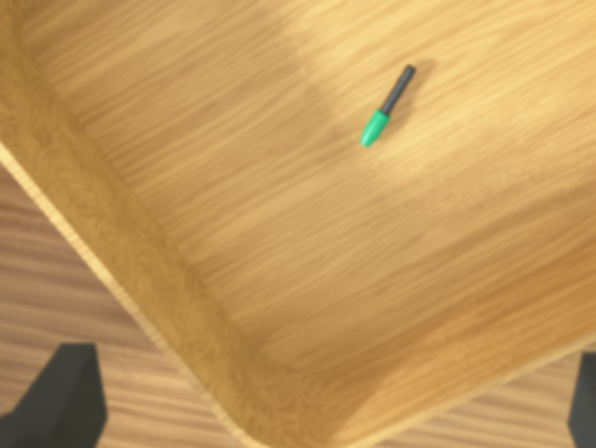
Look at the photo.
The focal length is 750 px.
How far away from the viewer does the bin seen at (268,75) sit in centimetres?
41.4 centimeters.
What's the z-distance of the plug seen at (387,106) from the camera in centimetres?
41.0 centimeters.
Can you tell how far the surface at (206,331) is from the camera in centimetres?
44.0 centimeters.
Work out how far the surface at (290,128) is from the camera's viewpoint. In centimetres, please.
42.6 centimeters.
Estimate depth: the surface at (88,319). In centimetres, please.
49.0 centimeters.
What's the camera's distance to the surface at (237,175) in centimetres?
44.0 centimeters.
